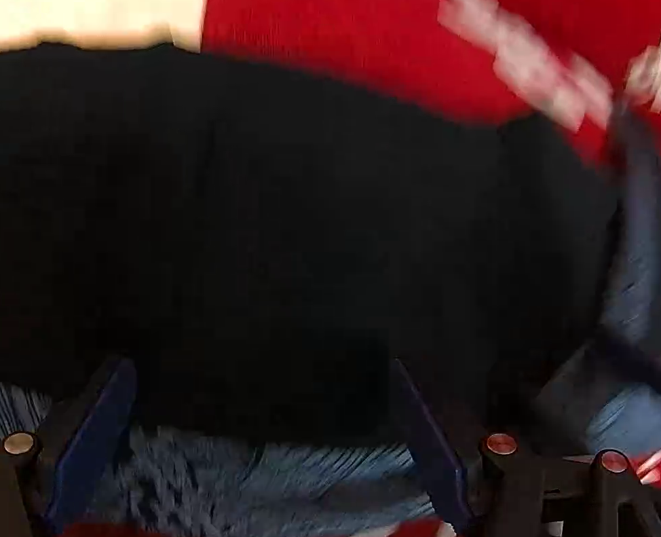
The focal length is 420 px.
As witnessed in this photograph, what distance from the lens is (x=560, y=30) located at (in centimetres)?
40.5

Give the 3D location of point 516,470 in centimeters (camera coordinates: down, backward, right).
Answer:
(3.9, -7.0, 3.8)

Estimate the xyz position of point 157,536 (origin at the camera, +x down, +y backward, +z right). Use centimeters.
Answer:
(10.1, -12.3, -5.9)

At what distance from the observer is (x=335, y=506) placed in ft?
0.476

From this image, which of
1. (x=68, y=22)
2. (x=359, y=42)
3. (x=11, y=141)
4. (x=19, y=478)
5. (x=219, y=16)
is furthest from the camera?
(x=359, y=42)

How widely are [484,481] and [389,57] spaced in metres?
0.247

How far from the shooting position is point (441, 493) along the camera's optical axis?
0.080m

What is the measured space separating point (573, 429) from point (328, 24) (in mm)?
258

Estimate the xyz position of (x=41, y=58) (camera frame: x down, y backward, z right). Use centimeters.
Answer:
(-9.7, -14.1, -12.9)

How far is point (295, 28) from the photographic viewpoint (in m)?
0.222

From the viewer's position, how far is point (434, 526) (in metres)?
0.167

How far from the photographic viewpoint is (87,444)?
74mm

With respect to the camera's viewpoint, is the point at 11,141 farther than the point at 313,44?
No

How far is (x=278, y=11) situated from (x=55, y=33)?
134 mm

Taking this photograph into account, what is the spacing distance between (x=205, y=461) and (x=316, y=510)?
5.0 centimetres

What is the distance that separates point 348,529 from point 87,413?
0.121 metres

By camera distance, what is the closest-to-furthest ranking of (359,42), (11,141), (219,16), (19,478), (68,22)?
(19,478) → (11,141) → (68,22) → (219,16) → (359,42)

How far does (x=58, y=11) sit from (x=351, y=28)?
182 millimetres

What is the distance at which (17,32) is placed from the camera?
5.91 inches

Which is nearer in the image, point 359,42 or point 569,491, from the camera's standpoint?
point 569,491

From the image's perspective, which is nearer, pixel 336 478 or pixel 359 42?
pixel 336 478

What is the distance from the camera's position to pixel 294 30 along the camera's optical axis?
0.725 ft

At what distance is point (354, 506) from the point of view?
0.146m
